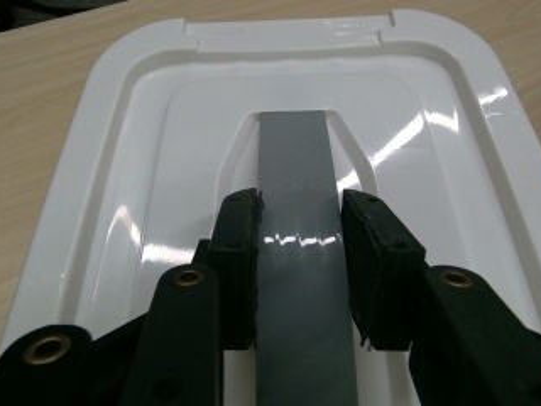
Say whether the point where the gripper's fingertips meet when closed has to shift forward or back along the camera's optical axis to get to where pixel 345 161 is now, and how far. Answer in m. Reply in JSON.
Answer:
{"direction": "forward", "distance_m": 0.032}

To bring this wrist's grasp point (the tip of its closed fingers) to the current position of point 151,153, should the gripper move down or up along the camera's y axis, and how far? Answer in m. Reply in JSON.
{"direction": "up", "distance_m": 0.027}

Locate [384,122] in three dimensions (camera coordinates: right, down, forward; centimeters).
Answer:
(4.9, -3.5, 15.9)

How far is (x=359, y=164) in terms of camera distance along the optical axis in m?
0.144

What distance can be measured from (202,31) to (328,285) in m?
0.133

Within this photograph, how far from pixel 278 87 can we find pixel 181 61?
1.85 inches

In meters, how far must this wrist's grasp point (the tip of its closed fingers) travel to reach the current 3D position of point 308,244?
0.008

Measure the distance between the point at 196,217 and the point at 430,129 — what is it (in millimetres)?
105

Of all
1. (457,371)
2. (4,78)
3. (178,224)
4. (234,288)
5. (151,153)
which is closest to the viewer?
(457,371)

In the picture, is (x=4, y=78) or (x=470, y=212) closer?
(x=470, y=212)

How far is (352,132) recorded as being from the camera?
154mm

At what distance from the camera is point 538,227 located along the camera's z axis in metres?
0.112

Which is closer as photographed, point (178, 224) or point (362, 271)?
point (362, 271)

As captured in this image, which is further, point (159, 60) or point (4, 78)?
point (4, 78)

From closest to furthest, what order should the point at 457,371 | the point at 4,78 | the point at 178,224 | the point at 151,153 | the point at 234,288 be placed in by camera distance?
the point at 457,371 < the point at 234,288 < the point at 178,224 < the point at 151,153 < the point at 4,78

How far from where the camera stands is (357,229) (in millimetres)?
92

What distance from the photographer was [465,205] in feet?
0.435

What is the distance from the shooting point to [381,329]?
80 mm

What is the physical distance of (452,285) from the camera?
70mm

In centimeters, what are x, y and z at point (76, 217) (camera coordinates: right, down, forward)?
(-6.1, 0.5, 11.5)

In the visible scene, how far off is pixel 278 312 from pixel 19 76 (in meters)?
0.302

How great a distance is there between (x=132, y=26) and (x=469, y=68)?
0.275 metres

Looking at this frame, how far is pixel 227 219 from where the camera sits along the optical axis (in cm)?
9.1

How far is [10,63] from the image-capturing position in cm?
29.0

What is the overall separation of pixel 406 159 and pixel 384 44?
0.060 meters

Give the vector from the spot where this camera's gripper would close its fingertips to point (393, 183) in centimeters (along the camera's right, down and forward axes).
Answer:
(3.7, -1.4, 2.7)

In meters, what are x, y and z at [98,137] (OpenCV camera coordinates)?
(-0.063, -0.024, 0.134)
